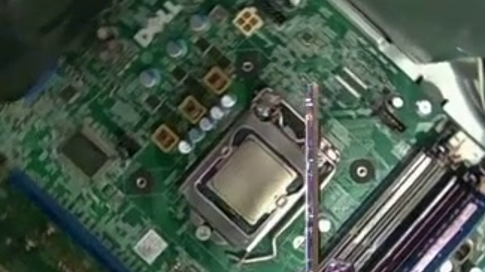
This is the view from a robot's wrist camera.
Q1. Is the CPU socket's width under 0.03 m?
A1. no

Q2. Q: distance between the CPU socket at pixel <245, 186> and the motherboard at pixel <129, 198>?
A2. 0.057 m

